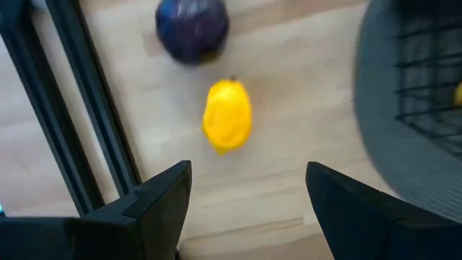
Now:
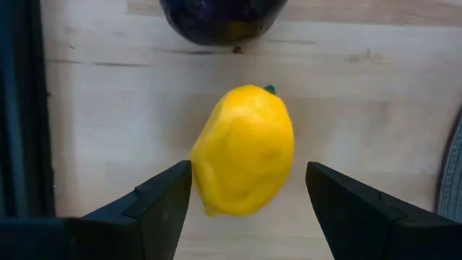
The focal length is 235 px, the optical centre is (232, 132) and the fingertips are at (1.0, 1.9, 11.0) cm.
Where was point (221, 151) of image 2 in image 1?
[213, 118]
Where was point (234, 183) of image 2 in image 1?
[227, 133]
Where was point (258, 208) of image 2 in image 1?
[244, 143]
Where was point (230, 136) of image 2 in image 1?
[217, 111]
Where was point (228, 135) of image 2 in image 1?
[216, 111]
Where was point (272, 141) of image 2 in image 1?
[237, 107]
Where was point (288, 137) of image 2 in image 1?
[246, 103]
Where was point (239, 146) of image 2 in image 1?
[221, 114]
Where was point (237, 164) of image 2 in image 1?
[225, 123]
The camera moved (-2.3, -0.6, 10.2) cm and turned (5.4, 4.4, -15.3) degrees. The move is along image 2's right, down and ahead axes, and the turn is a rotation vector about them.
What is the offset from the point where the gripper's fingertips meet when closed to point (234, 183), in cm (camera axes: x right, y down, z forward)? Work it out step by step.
Match in image 1: (227, 133)
Lens distortion: small
Corrected for the turn = (227, 133) rotated by (-5.4, -4.4, 15.3) degrees = (206, 151)
Shift in y = 151 - 183 = -32 px
Pixels from centre = 151 - 132 = 19 px
Depth = (focal length * move down - pixels from centre * move ahead) / shift = (235 * (-0.6) - 19 * 10.2) / (-32) = (-141 - 193.8) / (-32) = -334.8 / (-32) = 10.5 cm
Right of the camera = (x - centre x) * depth / focal length = (234 - 232) * 10.5 / 235 = 0.1 cm
Down from the camera = (y - centre y) * depth / focal length = (183 - 132) * 10.5 / 235 = 2.3 cm
Offset = (right, down, depth) - fingertips = (0.1, 2.3, 10.5) - (1.0, 1.9, 11.0) = (-0.9, 0.4, -0.5) cm
Between the fingers? yes
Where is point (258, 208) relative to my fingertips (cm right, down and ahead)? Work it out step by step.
Match in image 1: (244, 143)
Lens distortion: small
Corrected for the turn = (244, 143) rotated by (-5.4, -4.4, 15.3) degrees = (220, 166)
Shift in y = 166 - 208 = -42 px
Pixels from centre = 166 - 132 = 34 px
Depth = (focal length * move down - pixels from centre * move ahead) / shift = (235 * (-0.6) - 34 * 10.2) / (-42) = (-141 - 346.8) / (-42) = -487.8 / (-42) = 11.6 cm
Right of the camera = (x - centre x) * depth / focal length = (258 - 232) * 11.6 / 235 = 1.3 cm
Down from the camera = (y - centre y) * depth / focal length = (208 - 132) * 11.6 / 235 = 3.8 cm
Offset = (right, down, depth) - fingertips = (1.3, 3.8, 11.6) - (1.0, 1.9, 11.0) = (0.3, 1.9, 0.6) cm
Between the fingers? no
